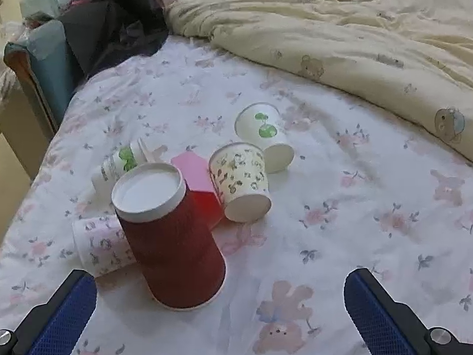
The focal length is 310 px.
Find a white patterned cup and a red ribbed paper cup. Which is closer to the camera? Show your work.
White patterned cup: pixel (239, 175), depth ≈ 32.9 cm
Red ribbed paper cup: pixel (177, 255), depth ≈ 24.4 cm
Depths: 24.4 < 32.9
Answer: red ribbed paper cup
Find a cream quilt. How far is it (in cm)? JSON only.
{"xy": [453, 60], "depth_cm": 45.3}
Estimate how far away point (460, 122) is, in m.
0.329
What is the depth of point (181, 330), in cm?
26.6
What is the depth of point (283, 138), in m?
0.387
